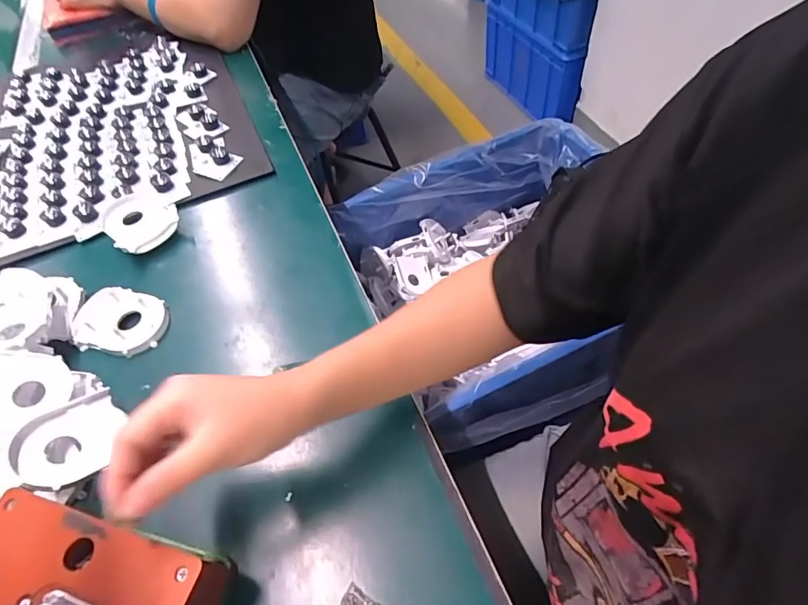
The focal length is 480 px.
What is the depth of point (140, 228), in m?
0.522
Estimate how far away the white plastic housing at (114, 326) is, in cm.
45.8
